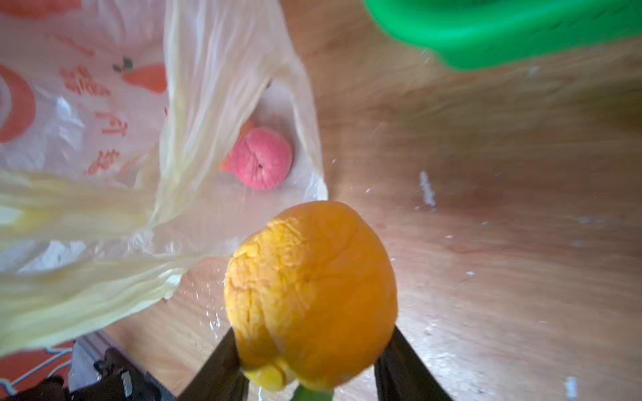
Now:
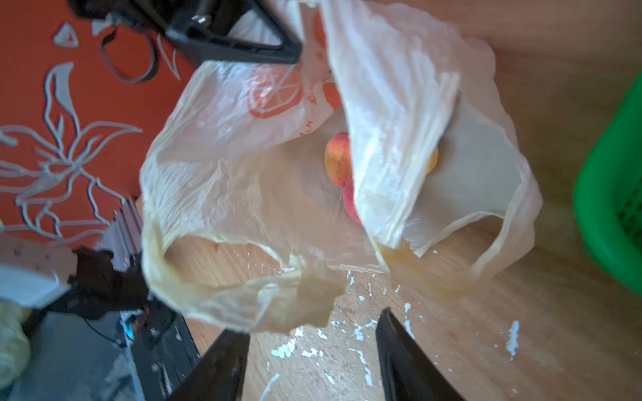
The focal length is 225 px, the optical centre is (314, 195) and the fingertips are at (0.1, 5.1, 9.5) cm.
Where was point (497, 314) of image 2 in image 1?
[405, 177]
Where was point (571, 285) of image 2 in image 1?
[448, 105]
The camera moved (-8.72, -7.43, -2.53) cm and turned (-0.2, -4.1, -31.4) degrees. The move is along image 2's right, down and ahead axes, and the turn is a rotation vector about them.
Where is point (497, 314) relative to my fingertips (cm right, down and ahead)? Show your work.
Same point in image 1: (405, 177)
Lens distortion: small, but non-square pixels can throw off triangulation
Depth ≈ 21.6 cm
Right of the camera ≈ 17.7 cm
Down from the camera ≈ 10.7 cm
From the fingertips = (right, down, depth) - fingertips = (17.7, 10.7, 21.6) - (0.1, 5.1, 9.5) = (17.6, 5.6, 12.1) cm
Would closing now pinch that exact spot? no
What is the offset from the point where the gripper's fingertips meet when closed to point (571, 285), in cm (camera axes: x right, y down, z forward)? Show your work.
Same point in image 1: (448, 105)
Lens distortion: small, but non-square pixels can throw off triangulation
Depth ≈ 20.2 cm
Right of the camera ≈ 23.2 cm
Down from the camera ≈ 7.5 cm
From the fingertips = (right, down, depth) - fingertips = (23.2, 7.5, 20.2) - (0.1, 5.1, 9.5) = (23.1, 2.4, 10.7) cm
Would closing now pinch that exact spot? no
